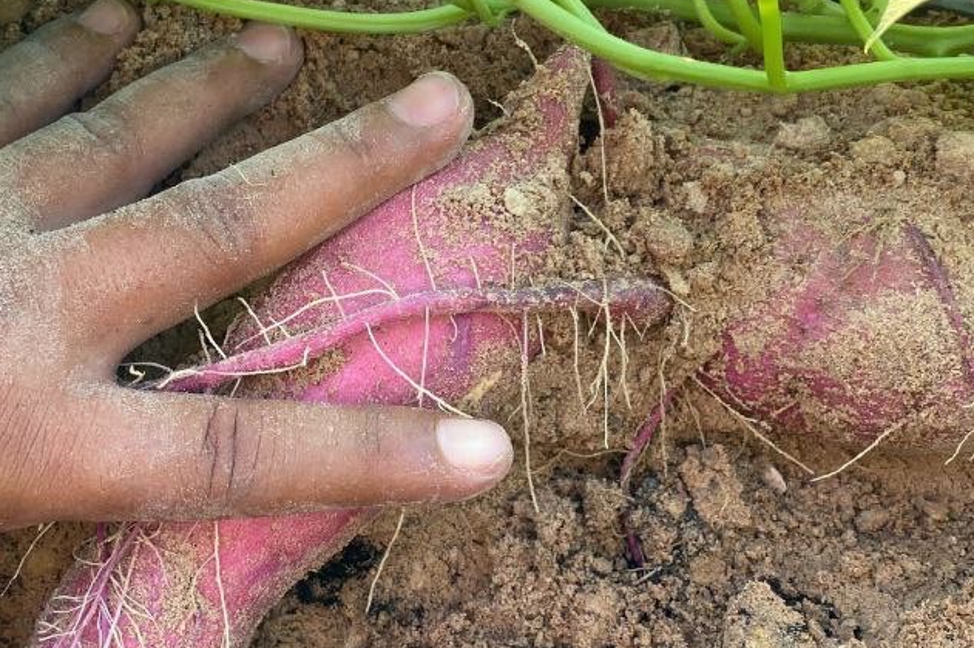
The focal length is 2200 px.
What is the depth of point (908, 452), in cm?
45.4
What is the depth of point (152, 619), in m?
0.438
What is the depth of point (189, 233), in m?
0.426
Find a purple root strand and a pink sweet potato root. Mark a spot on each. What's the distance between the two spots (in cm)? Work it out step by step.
Purple root strand: pixel (415, 309), depth ≈ 43.7 cm
Pink sweet potato root: pixel (224, 577), depth ≈ 44.1 cm
Gap in the image plane ≈ 6.6 cm
Depth gap = 44.1 - 43.7 = 0.4 cm
Straight-line distance = sqrt(gap in the image plane^2 + depth gap^2) = sqrt(6.6^2 + 0.4^2) = 6.6 cm
